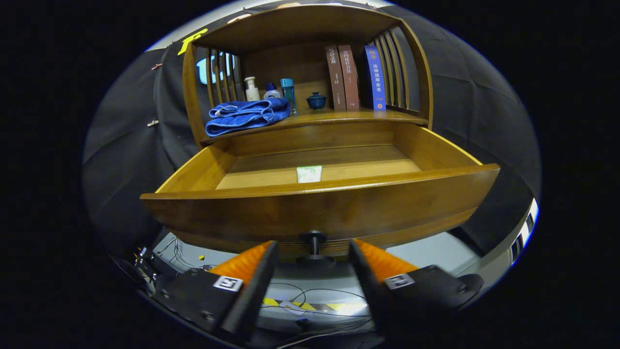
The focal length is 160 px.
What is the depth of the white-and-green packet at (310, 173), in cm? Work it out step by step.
True span: about 4.9 cm
Opposite edges: (296, 175), (321, 173)
Apparent span = sqrt((321 - 296)^2 + (175 - 173)^2) = 25 px
Distance from the camera = focal length * true span / apparent span = 160 * 4.9 / 25 = 31.4 cm
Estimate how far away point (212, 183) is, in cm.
31.8
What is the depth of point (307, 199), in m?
0.113
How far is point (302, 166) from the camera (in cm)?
37.0
